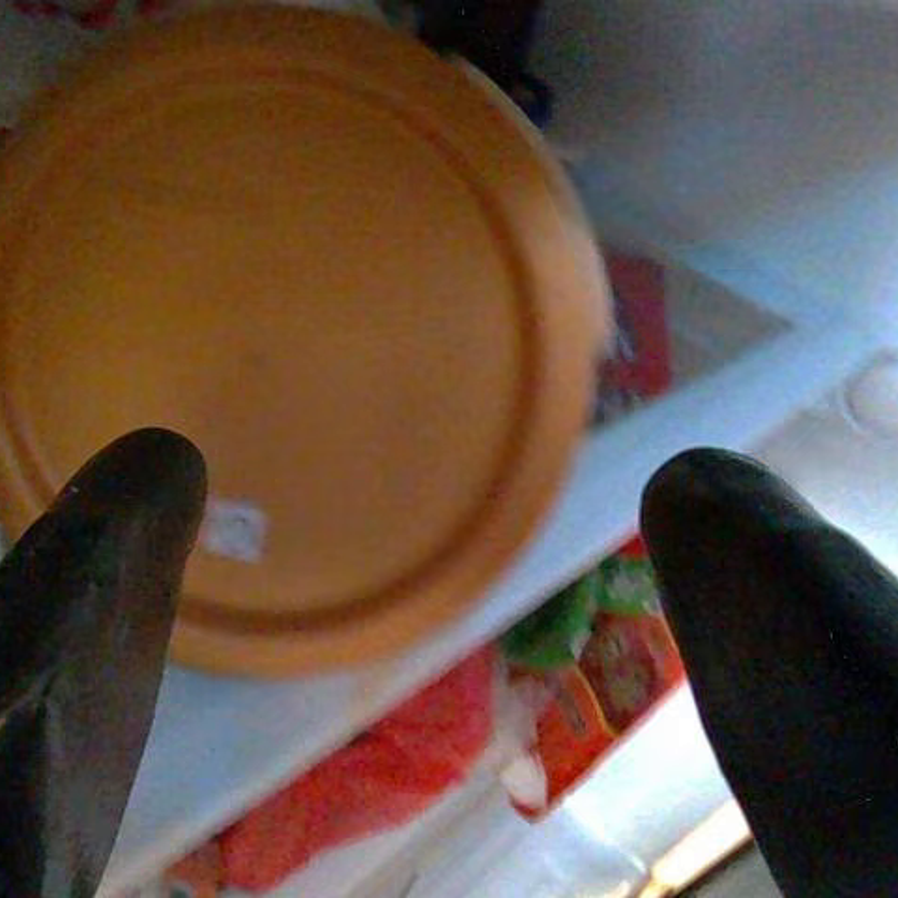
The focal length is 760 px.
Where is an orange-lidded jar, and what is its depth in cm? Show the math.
Position in the image: (272, 318)
Opposite edges: (10, 138), (540, 521)
Span in pixels = √((540 − 10)² + (521 − 138)²) = 654 px
Physical span ≈ 12.2 cm
Distance from the camera = focal length × physical span / span in pixels = 760 × 12.2 / 654 = 14.2 cm
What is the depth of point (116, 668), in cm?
7.1
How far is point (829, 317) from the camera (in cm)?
37.2
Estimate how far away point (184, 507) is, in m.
0.094
